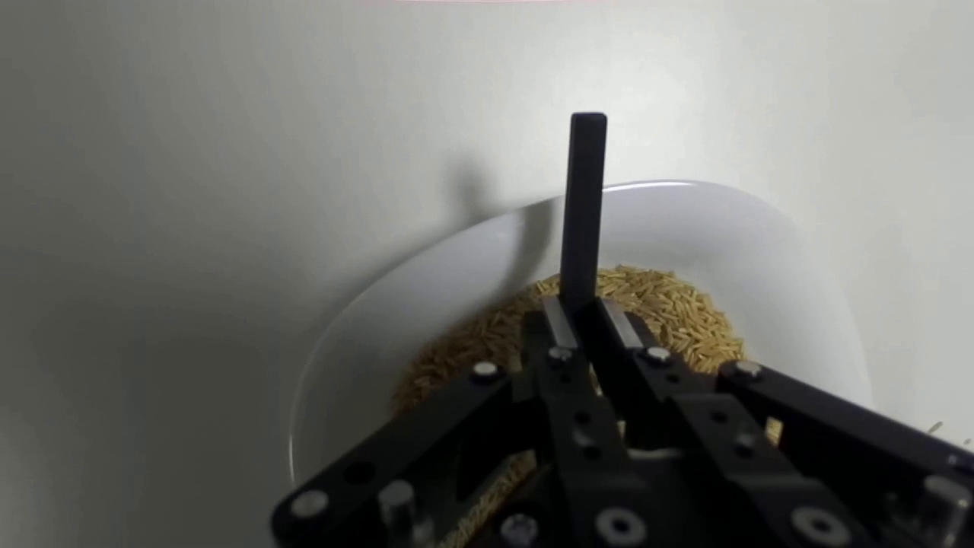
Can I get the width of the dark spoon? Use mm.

10

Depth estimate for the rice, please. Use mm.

217

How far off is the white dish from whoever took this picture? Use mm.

203

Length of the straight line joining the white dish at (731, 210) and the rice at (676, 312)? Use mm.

44

